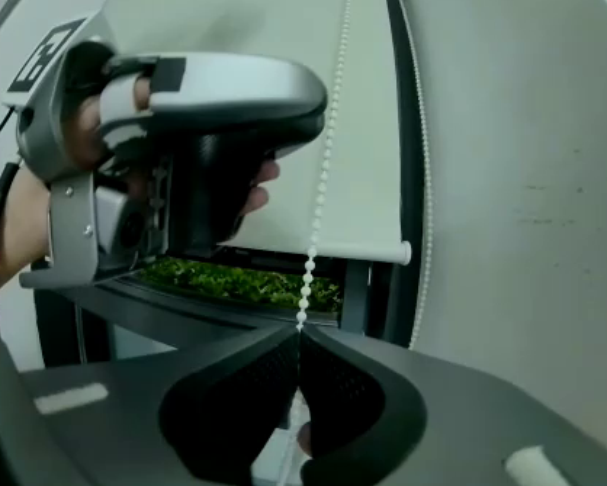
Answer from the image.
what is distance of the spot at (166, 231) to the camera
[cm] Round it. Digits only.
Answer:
12
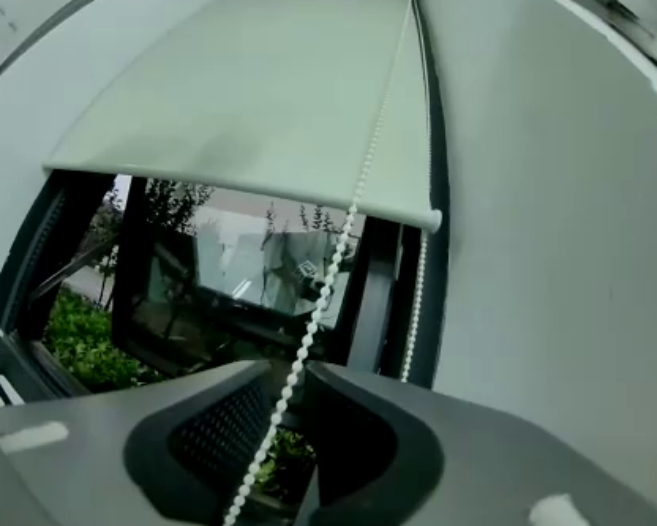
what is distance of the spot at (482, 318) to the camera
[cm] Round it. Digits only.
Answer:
17
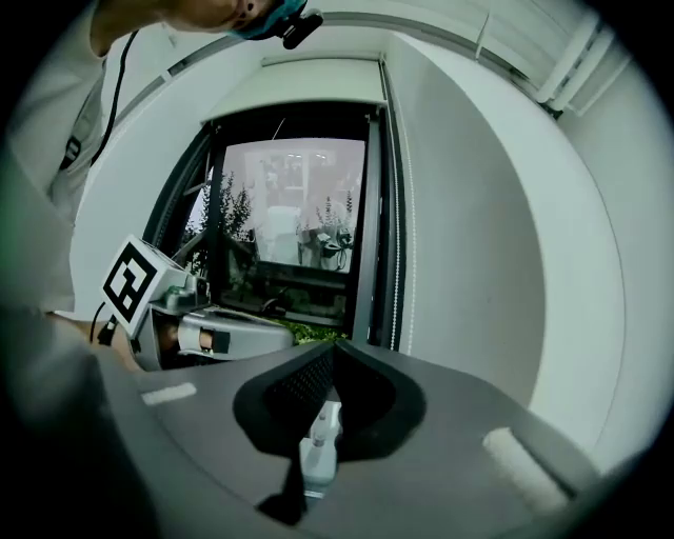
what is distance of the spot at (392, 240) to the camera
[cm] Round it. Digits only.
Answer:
29
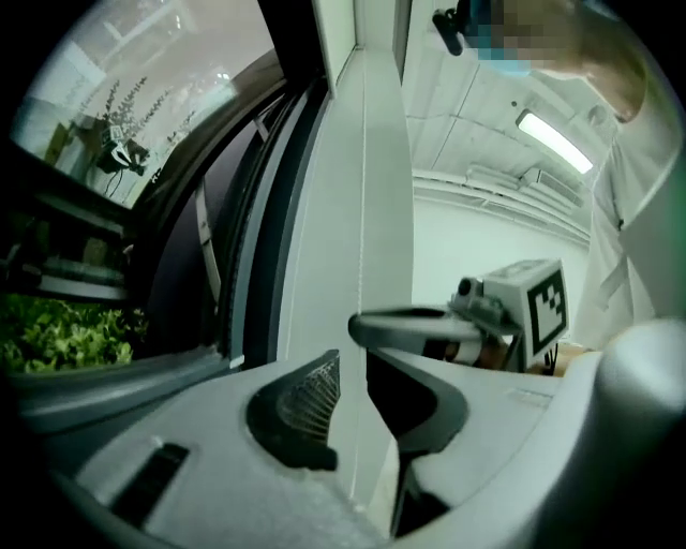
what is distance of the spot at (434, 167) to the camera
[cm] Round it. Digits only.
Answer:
163
